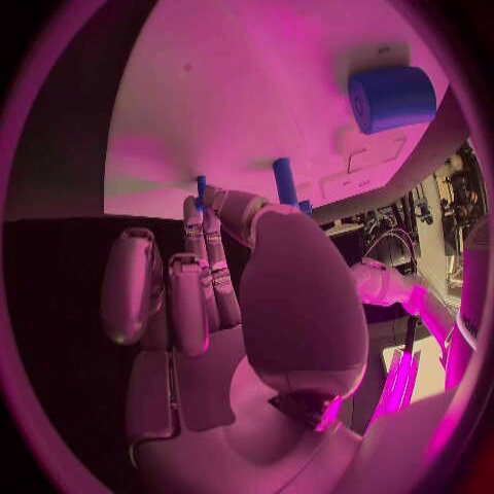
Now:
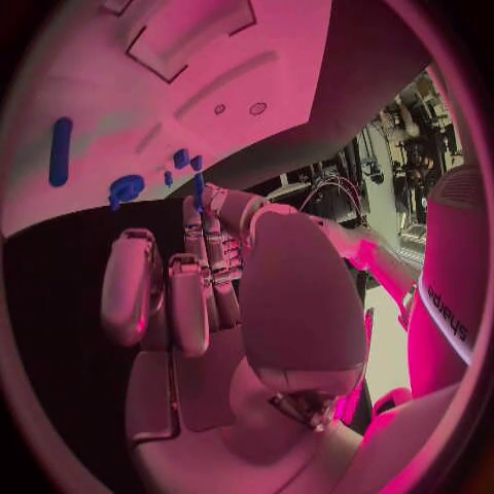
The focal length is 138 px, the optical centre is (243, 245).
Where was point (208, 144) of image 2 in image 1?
[322, 198]
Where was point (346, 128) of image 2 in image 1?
[407, 185]
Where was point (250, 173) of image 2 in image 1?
[326, 217]
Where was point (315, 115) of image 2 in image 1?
[390, 182]
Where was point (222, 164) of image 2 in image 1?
[315, 210]
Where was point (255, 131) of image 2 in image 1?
[352, 193]
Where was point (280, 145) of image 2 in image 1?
[358, 200]
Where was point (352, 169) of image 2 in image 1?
[407, 215]
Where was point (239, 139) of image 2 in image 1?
[339, 197]
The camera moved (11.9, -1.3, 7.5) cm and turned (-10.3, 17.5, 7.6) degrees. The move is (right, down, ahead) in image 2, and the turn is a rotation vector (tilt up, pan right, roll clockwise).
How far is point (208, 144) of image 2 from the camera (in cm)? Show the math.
Match in image 1: (322, 198)
Lens distortion: too large to triangulate
Estimated depth ~ 18.5 cm
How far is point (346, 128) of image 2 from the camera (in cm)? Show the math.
Match in image 1: (407, 185)
Lens distortion: too large to triangulate
Estimated depth ~ 24.0 cm
